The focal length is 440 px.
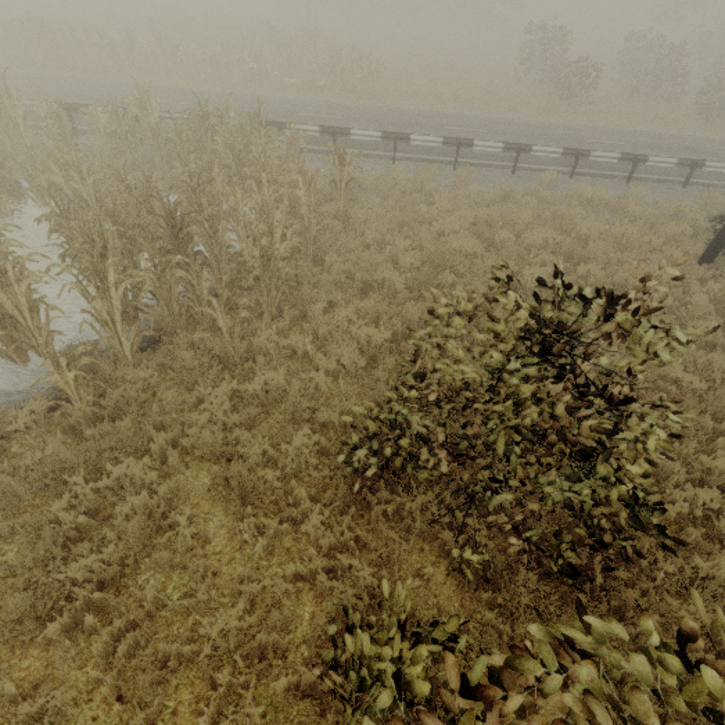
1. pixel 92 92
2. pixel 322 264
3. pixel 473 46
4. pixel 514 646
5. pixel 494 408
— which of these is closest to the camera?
pixel 514 646

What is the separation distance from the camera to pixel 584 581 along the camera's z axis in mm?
4840

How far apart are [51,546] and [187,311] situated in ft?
13.9

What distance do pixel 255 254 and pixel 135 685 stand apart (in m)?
5.65

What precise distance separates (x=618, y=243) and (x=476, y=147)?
5.86 meters

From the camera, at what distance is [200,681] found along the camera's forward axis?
414 centimetres

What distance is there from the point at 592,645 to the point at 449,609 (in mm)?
2781

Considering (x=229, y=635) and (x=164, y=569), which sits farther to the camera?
(x=164, y=569)

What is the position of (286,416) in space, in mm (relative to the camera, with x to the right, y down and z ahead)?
(-1046, 738, 6204)

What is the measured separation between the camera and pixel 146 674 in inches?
151

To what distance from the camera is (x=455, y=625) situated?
9.10 ft

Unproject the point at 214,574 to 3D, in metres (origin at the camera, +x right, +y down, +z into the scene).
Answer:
(-1.56, 2.23, 4.82)

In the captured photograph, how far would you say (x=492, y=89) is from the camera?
2534 centimetres

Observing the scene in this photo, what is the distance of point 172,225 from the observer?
7.49 meters

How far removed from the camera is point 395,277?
8.35m

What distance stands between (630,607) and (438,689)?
131 inches

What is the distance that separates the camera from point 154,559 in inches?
175

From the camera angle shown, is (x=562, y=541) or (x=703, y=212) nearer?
(x=562, y=541)

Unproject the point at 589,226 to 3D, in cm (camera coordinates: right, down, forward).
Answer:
(618, -370, 1172)

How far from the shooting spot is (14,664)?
4.12 metres

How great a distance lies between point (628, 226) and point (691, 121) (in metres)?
19.1

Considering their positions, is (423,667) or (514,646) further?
(423,667)

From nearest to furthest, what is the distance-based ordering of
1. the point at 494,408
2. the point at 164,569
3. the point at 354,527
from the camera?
the point at 494,408 < the point at 164,569 < the point at 354,527
